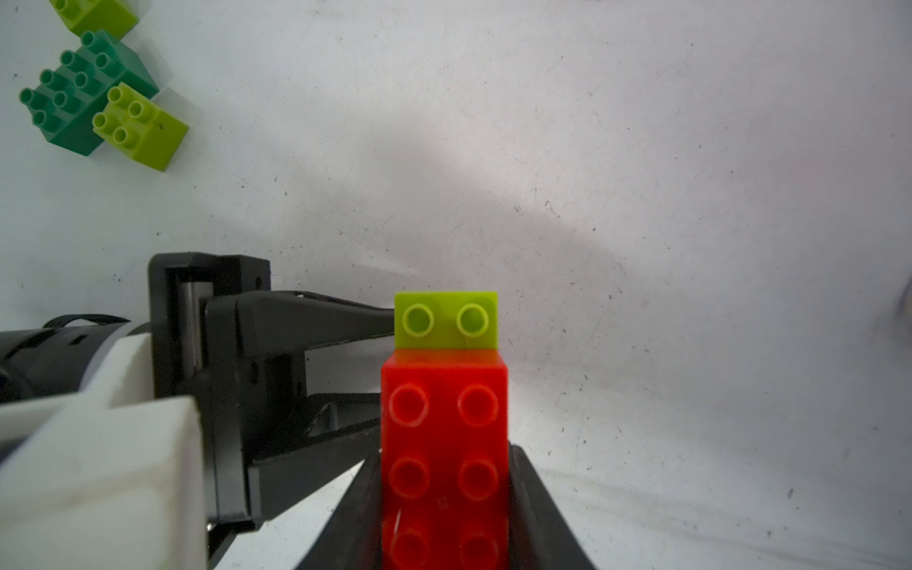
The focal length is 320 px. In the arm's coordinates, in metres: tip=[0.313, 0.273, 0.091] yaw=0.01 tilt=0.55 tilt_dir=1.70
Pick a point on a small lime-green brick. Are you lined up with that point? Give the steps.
Small lime-green brick: at (444, 319)
Where the gripper would land: (445, 467)
Offset right in the image ≈ -0.001 m
Offset up in the image ≈ 0.041 m
Image right, in the arm's axes = (cos(yaw), sin(yaw)) = (cos(0.01), sin(0.01)) = (1.000, 0.010)
Image up, in the arm's axes = (-sin(yaw), cos(yaw)) = (-0.010, 1.000)
Move = offset right * image right + offset up * image up = -0.001 * (1.000, 0.010) + 0.041 * (-0.010, 1.000) = (-0.001, 0.041) m
Goal = tip + move = (0.313, 0.273) + (-0.001, 0.041) = (0.312, 0.314) m
Length of the move = sqrt((-0.001)^2 + 0.041^2) = 0.041 m
Lined up (within 0.02 m)? 0.041 >= 0.02, so no
